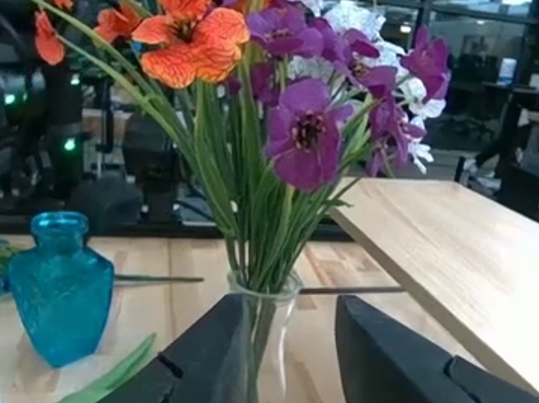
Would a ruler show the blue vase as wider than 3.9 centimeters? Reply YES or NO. YES
